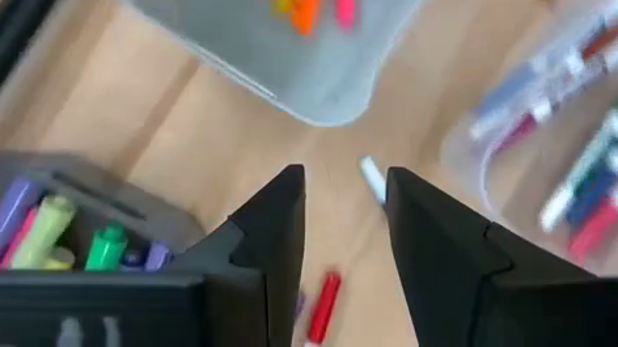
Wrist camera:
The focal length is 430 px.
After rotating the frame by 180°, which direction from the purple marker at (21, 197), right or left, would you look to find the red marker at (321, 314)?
Left.
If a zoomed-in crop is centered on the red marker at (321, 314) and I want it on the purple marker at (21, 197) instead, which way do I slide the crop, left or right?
Left.
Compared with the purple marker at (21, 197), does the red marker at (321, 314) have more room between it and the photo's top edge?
Yes.
